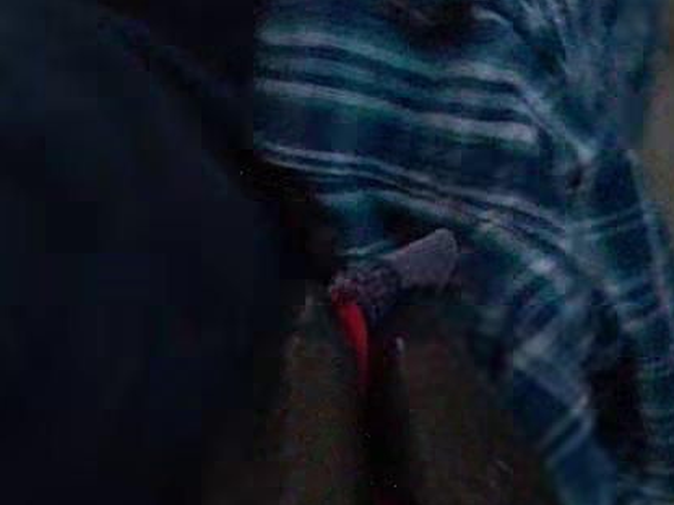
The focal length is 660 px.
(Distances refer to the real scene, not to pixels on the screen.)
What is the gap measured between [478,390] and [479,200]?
55 mm

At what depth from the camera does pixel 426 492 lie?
2.28 inches

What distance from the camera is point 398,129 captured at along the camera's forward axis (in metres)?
0.12

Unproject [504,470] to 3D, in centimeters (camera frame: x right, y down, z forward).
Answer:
(1.5, 2.0, 6.1)

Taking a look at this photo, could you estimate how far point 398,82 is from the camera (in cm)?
11.8

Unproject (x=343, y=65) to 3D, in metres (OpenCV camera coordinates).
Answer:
(0.001, -0.032, 0.116)

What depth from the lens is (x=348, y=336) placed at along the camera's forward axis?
0.256 feet

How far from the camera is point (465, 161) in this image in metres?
0.12

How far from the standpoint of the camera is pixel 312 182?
0.11 meters

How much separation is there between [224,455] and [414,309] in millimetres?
31

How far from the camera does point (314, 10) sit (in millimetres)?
118

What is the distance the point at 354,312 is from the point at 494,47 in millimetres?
59

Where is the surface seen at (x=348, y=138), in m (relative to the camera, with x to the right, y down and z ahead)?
(0.002, -0.019, 0.115)

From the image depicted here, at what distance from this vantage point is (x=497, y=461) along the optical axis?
0.06 m

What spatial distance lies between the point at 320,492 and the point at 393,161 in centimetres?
7.1

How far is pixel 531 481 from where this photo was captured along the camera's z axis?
0.06 m
